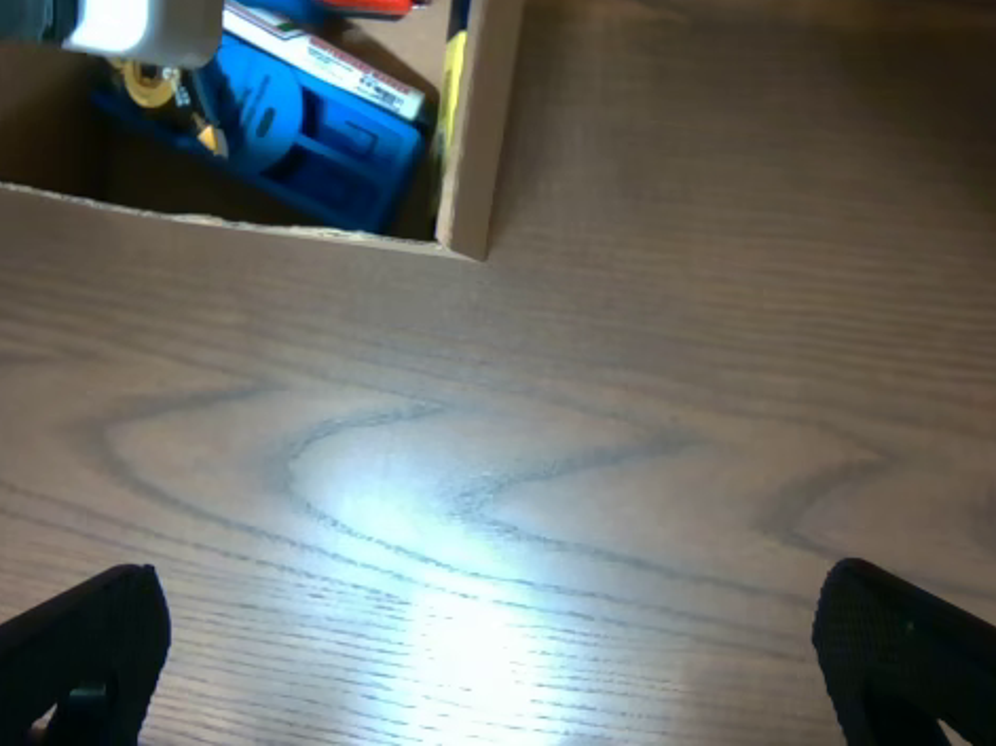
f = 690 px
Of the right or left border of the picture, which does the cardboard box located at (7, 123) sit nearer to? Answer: left
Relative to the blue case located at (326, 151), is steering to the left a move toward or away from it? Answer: toward
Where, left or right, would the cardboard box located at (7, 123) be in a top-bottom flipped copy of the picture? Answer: left
